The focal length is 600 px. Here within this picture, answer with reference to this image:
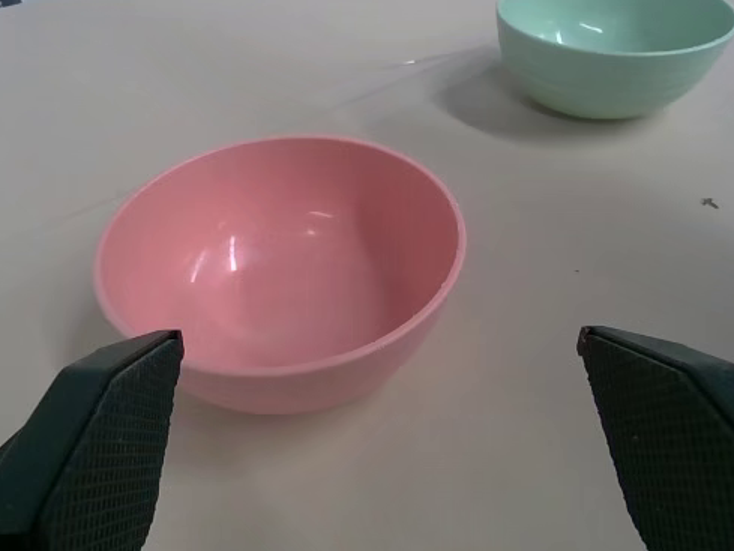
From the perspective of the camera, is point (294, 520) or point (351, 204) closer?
point (294, 520)

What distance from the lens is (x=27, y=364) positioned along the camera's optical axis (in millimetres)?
234

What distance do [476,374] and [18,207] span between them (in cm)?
26.6

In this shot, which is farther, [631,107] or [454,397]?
[631,107]

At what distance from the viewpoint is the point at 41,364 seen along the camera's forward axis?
0.234m

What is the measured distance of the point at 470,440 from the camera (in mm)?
202

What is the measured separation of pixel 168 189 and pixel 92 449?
193mm

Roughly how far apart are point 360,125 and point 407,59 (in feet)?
0.312

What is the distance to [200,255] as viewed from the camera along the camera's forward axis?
0.254 m

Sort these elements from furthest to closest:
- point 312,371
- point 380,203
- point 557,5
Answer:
1. point 557,5
2. point 380,203
3. point 312,371

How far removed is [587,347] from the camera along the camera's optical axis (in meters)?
0.100

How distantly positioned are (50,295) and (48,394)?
0.732 feet

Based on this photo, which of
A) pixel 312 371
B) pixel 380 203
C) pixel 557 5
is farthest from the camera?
pixel 557 5

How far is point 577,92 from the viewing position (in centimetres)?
34.0

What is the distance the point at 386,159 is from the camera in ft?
0.823

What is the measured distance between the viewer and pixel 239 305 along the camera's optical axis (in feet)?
0.813

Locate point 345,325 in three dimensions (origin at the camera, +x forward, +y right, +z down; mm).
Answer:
(241, -9, 20)

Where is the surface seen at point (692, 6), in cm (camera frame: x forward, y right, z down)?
(36.7, 19.3, -16.0)

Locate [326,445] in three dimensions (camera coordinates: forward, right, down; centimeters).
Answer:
(20.3, -1.4, 5.9)

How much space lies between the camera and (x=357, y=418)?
210 mm

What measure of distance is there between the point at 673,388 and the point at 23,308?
26.7 centimetres

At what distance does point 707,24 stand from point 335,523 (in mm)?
350

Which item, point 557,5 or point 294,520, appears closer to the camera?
point 294,520
